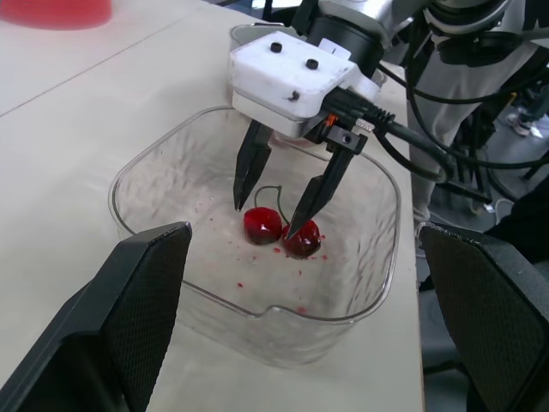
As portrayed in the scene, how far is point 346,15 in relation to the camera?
192mm

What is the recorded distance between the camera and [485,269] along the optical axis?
7.1 cm

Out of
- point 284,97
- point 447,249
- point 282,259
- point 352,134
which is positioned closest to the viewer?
point 447,249

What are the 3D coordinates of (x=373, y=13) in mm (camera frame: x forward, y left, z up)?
(187, -55, 108)

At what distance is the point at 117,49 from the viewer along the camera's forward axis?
1.420ft

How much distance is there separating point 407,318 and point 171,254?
0.714ft

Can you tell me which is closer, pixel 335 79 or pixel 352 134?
pixel 335 79

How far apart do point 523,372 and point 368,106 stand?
125mm

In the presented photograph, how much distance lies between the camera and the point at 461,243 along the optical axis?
81 millimetres

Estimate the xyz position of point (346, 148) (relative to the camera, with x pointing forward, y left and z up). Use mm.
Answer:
(195, -41, 33)

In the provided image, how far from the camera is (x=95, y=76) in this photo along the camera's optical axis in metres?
0.375

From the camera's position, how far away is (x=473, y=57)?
0.965 ft

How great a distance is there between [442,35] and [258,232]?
0.232 m

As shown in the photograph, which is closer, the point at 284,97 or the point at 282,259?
the point at 284,97

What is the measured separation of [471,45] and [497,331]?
301 mm

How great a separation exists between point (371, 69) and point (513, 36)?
6.53 inches

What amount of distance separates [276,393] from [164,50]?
0.447 meters

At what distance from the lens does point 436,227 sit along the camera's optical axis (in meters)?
0.093

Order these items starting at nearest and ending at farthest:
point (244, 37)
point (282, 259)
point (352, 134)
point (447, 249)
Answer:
point (447, 249)
point (352, 134)
point (282, 259)
point (244, 37)

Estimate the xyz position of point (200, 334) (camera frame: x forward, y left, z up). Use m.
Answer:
(0.201, 0.045, -0.077)

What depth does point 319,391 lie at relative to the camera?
197 mm

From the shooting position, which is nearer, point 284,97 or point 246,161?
point 284,97

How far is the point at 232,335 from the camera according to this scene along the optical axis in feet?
0.678
